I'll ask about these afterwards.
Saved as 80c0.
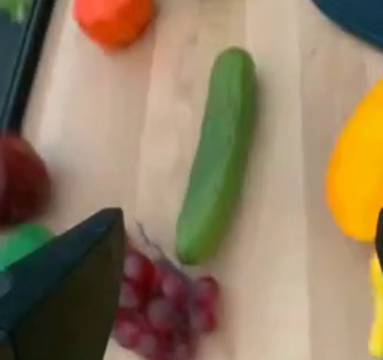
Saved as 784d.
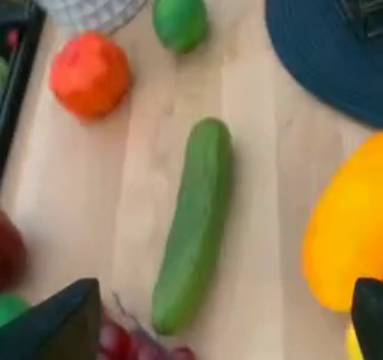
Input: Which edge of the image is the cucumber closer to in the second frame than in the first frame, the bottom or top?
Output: bottom
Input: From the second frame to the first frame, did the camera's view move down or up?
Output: down
